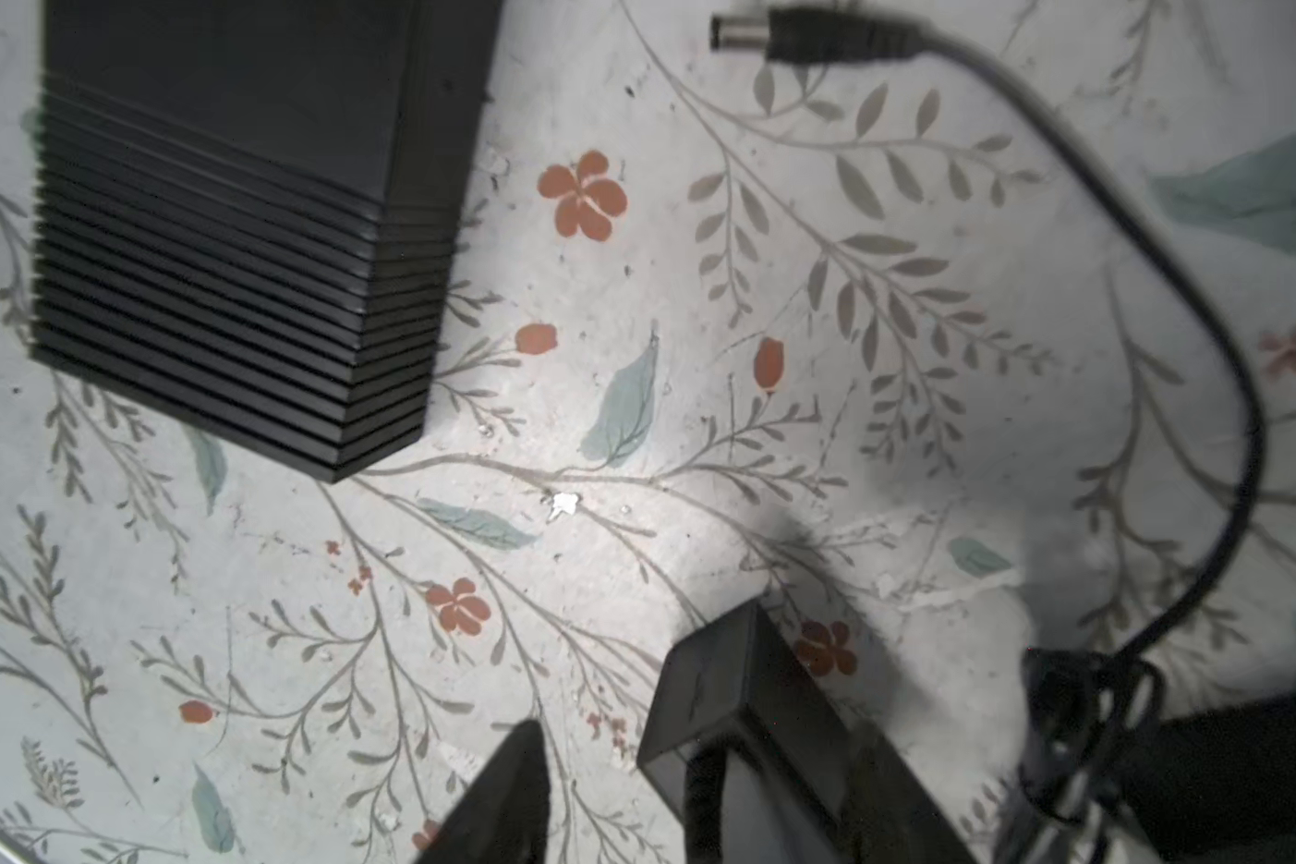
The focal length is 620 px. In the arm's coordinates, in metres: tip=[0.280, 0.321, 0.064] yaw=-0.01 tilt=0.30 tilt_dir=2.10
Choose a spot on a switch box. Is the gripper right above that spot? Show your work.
Switch box: pixel (256, 148)
Where the gripper would land: (718, 625)
Error right in the picture ~ -0.075 m
Error up in the picture ~ 0.086 m
Picture right, in the arm's axes = (cos(yaw), sin(yaw)) = (cos(-0.01), sin(-0.01)) = (1.000, -0.010)
Picture up, in the arm's axes = (-sin(yaw), cos(yaw)) = (0.010, 1.000)
Move = error right * picture right + error up * picture up = -0.075 * (1.000, -0.010) + 0.086 * (0.010, 1.000) = (-0.074, 0.087) m
Goal = tip + move = (0.280, 0.321) + (-0.074, 0.087) = (0.206, 0.408) m
Length of the move = sqrt((-0.074)**2 + 0.087**2) = 0.114 m
Lined up (within 0.02 m)? 0.114 >= 0.02, so no
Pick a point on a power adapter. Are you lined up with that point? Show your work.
Power adapter: pixel (745, 781)
Where the gripper would land: (718, 625)
Error right in the picture ~ 0.008 m
Error up in the picture ~ -0.016 m
Picture right, in the arm's axes = (cos(yaw), sin(yaw)) = (cos(-0.01), sin(-0.01)) = (1.000, -0.010)
Picture up, in the arm's axes = (-sin(yaw), cos(yaw)) = (0.010, 1.000)
Move = error right * picture right + error up * picture up = 0.008 * (1.000, -0.010) + (-0.016) * (0.010, 1.000) = (0.008, -0.016) m
Goal = tip + move = (0.280, 0.321) + (0.008, -0.016) = (0.288, 0.305) m
Length of the move = sqrt(0.008**2 + (-0.016)**2) = 0.018 m
Lined up (within 0.02 m)? 0.018 < 0.02, so yes
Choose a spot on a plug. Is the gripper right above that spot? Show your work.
Plug: pixel (764, 37)
Where the gripper would land: (718, 625)
Error right in the picture ~ 0.007 m
Error up in the picture ~ 0.105 m
Picture right, in the arm's axes = (cos(yaw), sin(yaw)) = (cos(-0.01), sin(-0.01)) = (1.000, -0.010)
Picture up, in the arm's axes = (-sin(yaw), cos(yaw)) = (0.010, 1.000)
Move = error right * picture right + error up * picture up = 0.007 * (1.000, -0.010) + 0.105 * (0.010, 1.000) = (0.008, 0.105) m
Goal = tip + move = (0.280, 0.321) + (0.008, 0.105) = (0.288, 0.426) m
Length of the move = sqrt(0.008**2 + 0.105**2) = 0.105 m
Lined up (within 0.02 m)? 0.105 >= 0.02, so no
